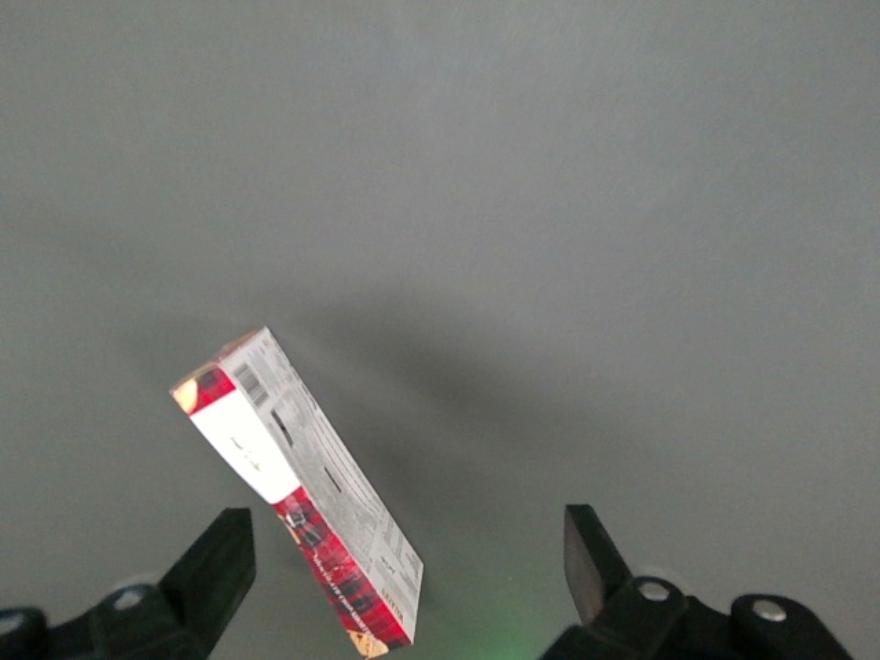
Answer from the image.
the box at 249,402 left-right offset from the jaws (centimeters): left: 10.8
the box at 249,402 forward separation from the fingertips along the gripper's pointing direction (centimeters): 16.8
